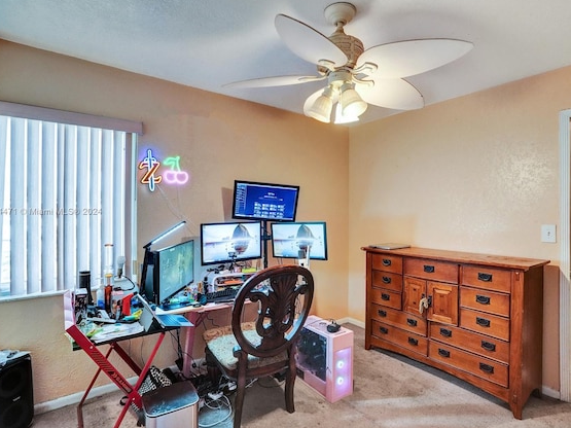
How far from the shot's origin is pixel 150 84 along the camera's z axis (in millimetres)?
2612

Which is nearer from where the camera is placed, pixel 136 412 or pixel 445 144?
pixel 136 412

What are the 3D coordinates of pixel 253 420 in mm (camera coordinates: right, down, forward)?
(-203, 1333, 2084)

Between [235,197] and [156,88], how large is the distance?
3.56ft

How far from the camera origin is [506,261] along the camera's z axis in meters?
2.18

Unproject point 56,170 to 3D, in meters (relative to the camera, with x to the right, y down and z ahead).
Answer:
(-1.58, -0.30, 2.28)

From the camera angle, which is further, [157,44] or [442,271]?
[442,271]

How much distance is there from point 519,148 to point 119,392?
360 cm

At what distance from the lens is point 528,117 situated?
2.40 metres

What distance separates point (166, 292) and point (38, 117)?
1425 millimetres

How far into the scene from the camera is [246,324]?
2.51m

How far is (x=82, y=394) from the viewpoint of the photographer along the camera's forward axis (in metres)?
2.33

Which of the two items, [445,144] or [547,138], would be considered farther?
[445,144]

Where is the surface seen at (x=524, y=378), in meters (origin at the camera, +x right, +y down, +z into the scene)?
(1.60, 1.10, 2.07)

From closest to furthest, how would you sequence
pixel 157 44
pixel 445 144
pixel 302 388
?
pixel 157 44 < pixel 302 388 < pixel 445 144

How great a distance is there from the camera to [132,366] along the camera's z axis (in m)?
2.24

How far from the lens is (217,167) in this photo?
2948 mm

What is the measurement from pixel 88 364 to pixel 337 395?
1.81m

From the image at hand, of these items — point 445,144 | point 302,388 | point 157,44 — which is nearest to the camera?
point 157,44

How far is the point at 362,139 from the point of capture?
3.72m

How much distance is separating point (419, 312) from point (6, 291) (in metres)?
2.96

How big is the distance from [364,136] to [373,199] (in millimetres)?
751

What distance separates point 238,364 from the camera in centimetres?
192
